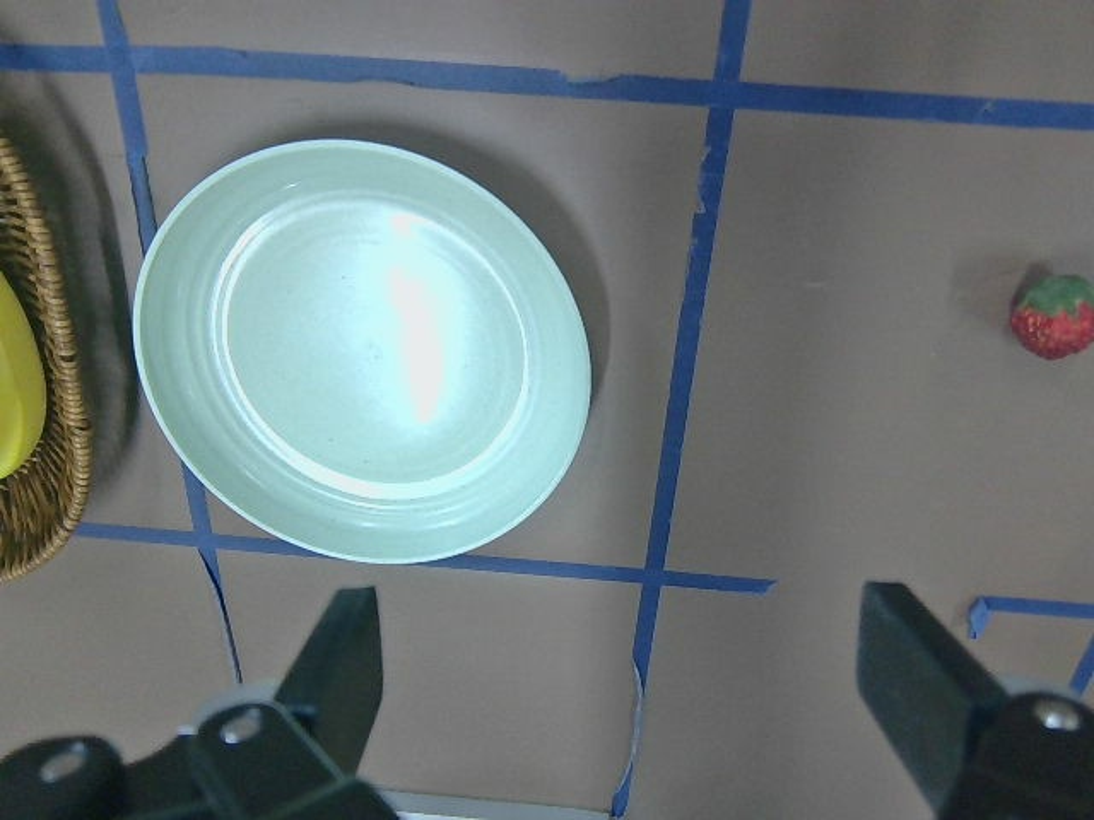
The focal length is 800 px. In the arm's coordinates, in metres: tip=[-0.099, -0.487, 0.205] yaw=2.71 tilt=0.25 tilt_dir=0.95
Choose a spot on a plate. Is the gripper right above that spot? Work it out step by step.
Plate: pixel (363, 349)
Spot straight below the gripper: (619, 288)
Error right in the picture ≈ -0.113 m
Error up in the picture ≈ -0.027 m
Picture right, in the arm's axes = (cos(yaw), sin(yaw)) = (cos(2.71), sin(2.71)) = (-0.908, 0.418)
Picture up, in the arm's axes = (-sin(yaw), cos(yaw)) = (-0.418, -0.908)
Move = error right × picture right + error up × picture up = -0.113 × (-0.908, 0.418) + (-0.027) × (-0.418, -0.908) = (0.114, -0.023) m
New position = tip + move = (-0.099, -0.487) + (0.114, -0.023) = (0.015, -0.510) m
Length of the move = √(0.114² + (-0.023)²) = 0.116 m
Lined up (within 0.02 m)? 0.116 ≥ 0.02, so no
